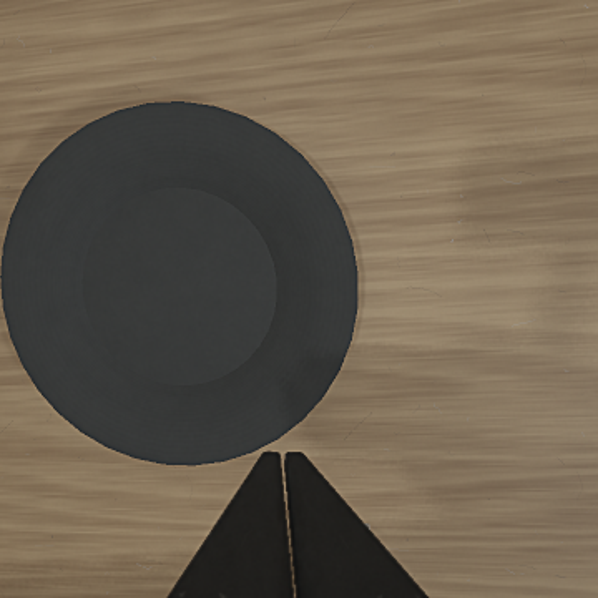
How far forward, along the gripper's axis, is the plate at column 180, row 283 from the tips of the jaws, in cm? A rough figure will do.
15
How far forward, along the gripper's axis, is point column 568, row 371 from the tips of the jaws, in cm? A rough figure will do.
12
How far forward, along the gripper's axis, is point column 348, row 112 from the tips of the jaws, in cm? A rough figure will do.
16
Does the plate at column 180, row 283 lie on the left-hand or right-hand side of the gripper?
left
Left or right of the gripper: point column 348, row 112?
right
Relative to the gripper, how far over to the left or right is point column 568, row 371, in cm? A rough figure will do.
right: 14
